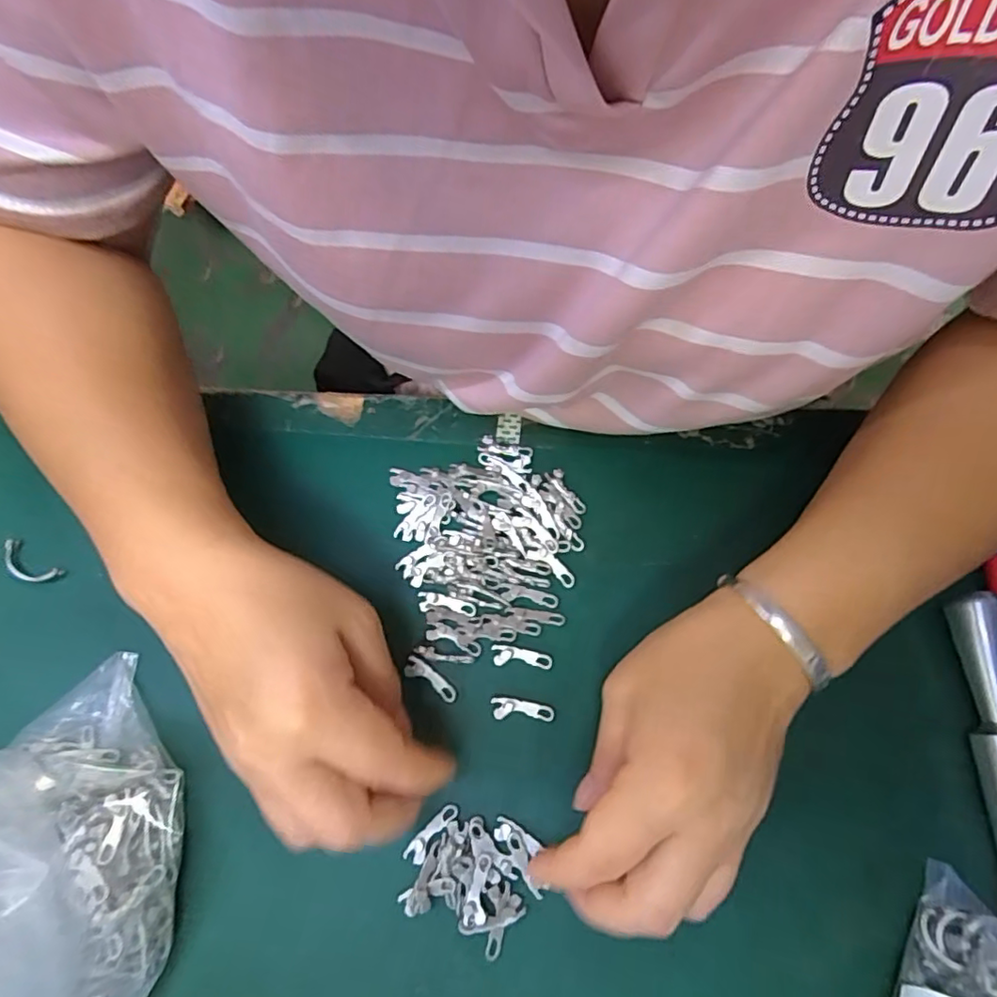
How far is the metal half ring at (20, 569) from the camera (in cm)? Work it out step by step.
Endpoints: (4, 540), (62, 579)
True span: about 3.6 cm
Span in the image = sqrt((62 - 4)^2 + (579 - 540)^2) = 70 px
Focal length: about 590 px
Depth = focal length * true span / span in the image = 590 * 3.6 / 70 = 30.3 cm
